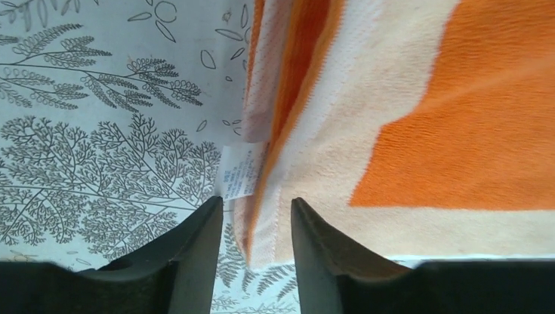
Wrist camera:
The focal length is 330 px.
Depth estimate for point (x=411, y=130), please. Answer: 15.7 cm.
Depth estimate for point (x=15, y=115), please. Answer: 13.4 cm.
Depth estimate for point (x=397, y=161), please. Answer: 16.6 cm.
Depth estimate for point (x=462, y=157), please. Answer: 17.1 cm.
Depth estimate for point (x=479, y=99), please. Answer: 15.3 cm.
Depth estimate for point (x=150, y=210), please. Answer: 17.6 cm.
How far away from the viewer does point (x=50, y=107) sit? Answer: 13.6 cm.
